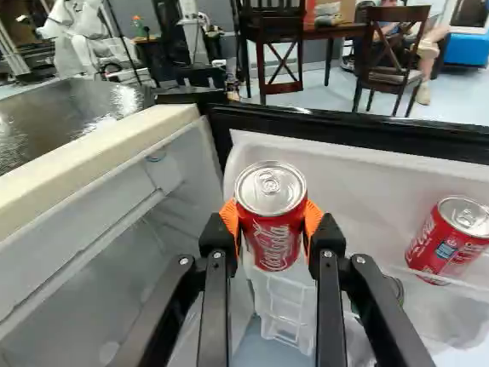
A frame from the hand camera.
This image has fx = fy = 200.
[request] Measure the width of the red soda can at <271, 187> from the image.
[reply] 5.0 cm.
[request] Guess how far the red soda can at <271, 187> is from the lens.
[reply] 16.0 cm.
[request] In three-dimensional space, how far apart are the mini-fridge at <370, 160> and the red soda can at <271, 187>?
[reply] 12.5 cm.
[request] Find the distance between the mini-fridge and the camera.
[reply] 22.1 cm.
